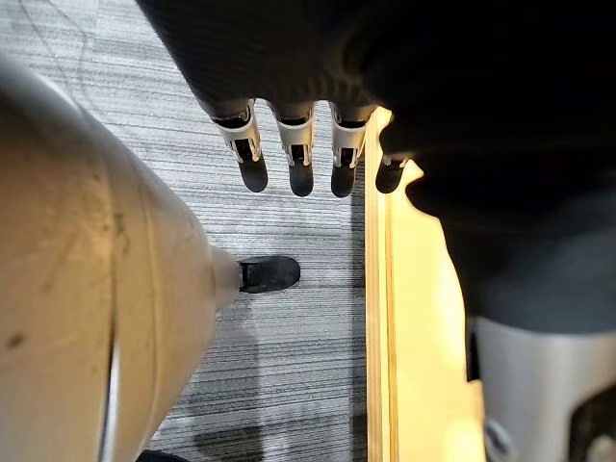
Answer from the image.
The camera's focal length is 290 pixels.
Estimate the distance from the camera to pixel (x=240, y=432). I need it in centimetres. Digits only. 49.6
Which is farther from the spot the photo was taken from, pixel (x=256, y=256) or pixel (x=138, y=205)? pixel (x=256, y=256)
how about pixel (x=384, y=388), is it farther than 70 cm from the camera
Yes or no? No.
Of pixel (x=338, y=137) and pixel (x=69, y=123), which has the smaller depth? pixel (x=69, y=123)
Range to pixel (x=51, y=379)? I need it in centimetres. Digits only. 6.1
